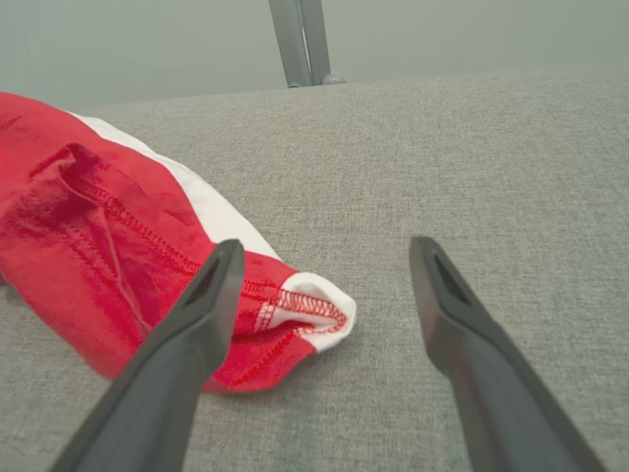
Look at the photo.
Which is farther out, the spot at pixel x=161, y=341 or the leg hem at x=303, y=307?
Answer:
leg hem at x=303, y=307
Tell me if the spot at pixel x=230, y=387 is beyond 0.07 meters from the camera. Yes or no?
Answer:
yes
